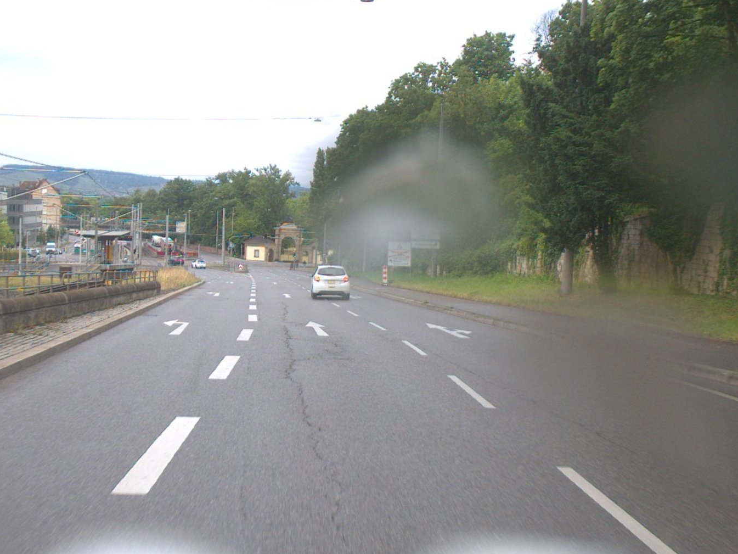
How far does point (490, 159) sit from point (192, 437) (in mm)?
51929

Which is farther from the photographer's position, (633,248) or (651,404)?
(633,248)

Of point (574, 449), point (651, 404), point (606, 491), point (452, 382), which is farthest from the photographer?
point (452, 382)

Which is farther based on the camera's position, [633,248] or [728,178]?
[633,248]

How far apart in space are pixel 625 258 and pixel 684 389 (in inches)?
936

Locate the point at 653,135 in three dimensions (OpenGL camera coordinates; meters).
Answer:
(8.67, 4.11, -27.50)

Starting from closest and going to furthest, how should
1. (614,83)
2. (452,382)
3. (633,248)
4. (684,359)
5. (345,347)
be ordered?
(452,382)
(684,359)
(345,347)
(614,83)
(633,248)

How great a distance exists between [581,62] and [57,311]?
62.6 ft

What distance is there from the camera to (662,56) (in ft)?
86.3

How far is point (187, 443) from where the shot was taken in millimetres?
7373

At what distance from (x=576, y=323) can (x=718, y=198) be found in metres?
9.44

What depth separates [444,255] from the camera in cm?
6432

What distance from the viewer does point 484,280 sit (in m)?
44.9

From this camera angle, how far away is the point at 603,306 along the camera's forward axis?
25259 mm

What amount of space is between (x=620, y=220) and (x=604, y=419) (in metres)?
26.6

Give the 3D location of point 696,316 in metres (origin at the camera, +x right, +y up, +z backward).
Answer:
(7.86, -0.90, -21.75)

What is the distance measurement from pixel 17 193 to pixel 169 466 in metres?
45.4

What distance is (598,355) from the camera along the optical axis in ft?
51.2

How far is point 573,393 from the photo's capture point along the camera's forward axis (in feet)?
35.3

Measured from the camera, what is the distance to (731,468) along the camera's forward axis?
279 inches

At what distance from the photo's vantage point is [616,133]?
26.5 m

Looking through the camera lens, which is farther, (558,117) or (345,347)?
(558,117)

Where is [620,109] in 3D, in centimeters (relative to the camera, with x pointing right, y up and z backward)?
(783, 498, -2800)
